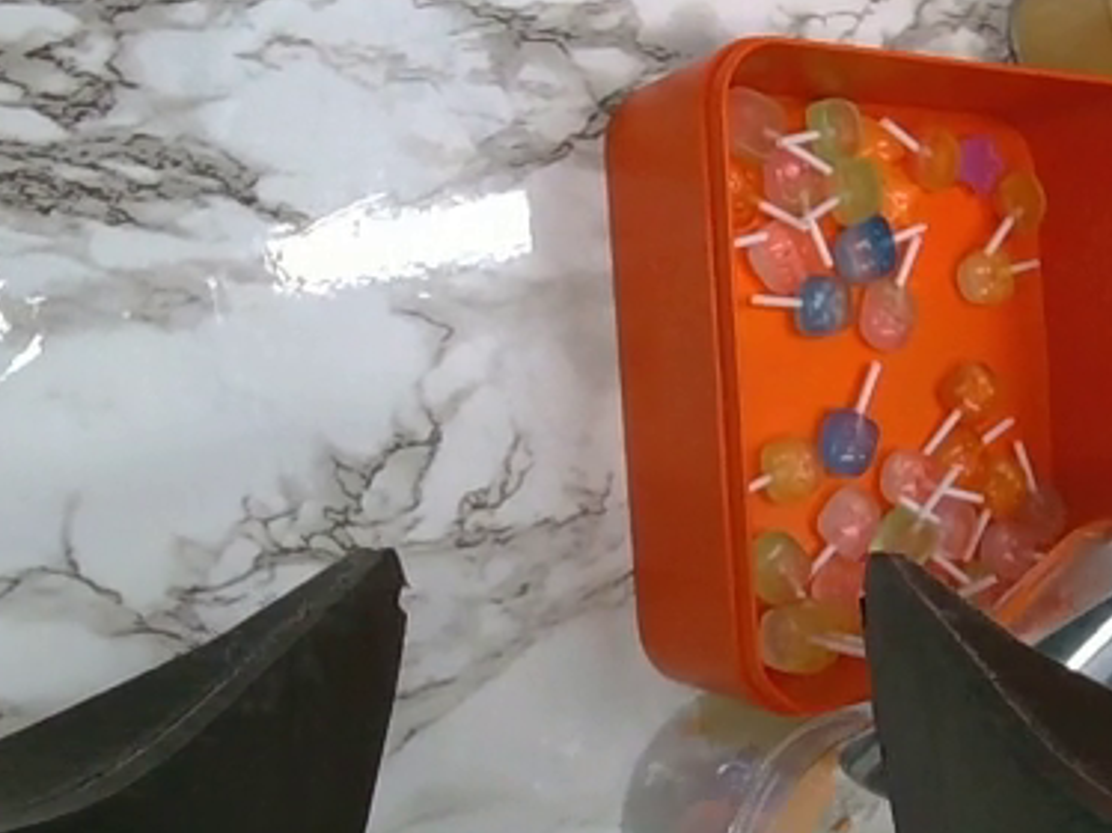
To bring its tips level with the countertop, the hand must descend 17.4 centimetres.
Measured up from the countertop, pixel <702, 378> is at 4.5 centimetres.
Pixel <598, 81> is 0.0 centimetres above the countertop.
